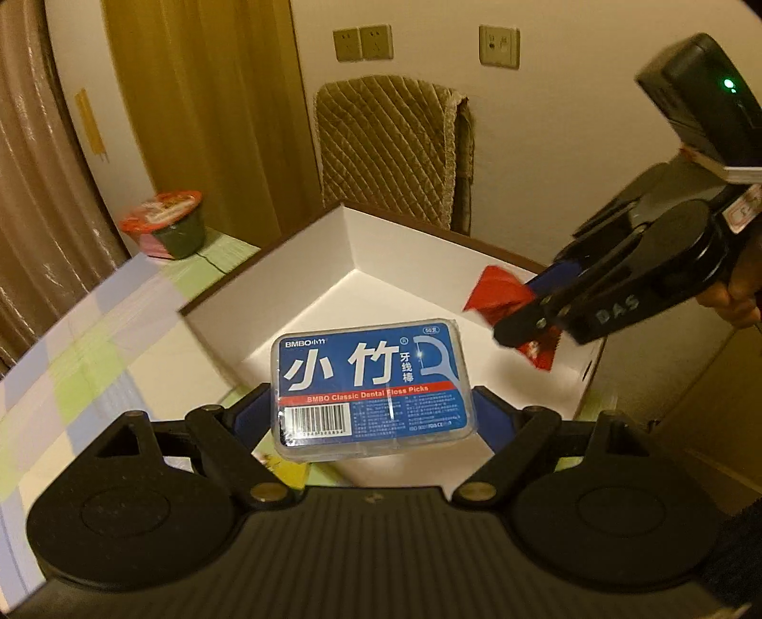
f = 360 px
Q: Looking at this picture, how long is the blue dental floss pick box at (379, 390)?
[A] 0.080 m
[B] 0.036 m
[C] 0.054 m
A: A
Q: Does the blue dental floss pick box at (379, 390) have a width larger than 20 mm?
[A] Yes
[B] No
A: A
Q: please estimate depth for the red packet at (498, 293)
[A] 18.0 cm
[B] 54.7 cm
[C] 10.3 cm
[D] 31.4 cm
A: A
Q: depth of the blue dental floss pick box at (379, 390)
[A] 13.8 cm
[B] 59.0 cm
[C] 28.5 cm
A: A
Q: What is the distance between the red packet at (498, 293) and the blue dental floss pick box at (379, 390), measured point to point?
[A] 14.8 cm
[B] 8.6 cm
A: B
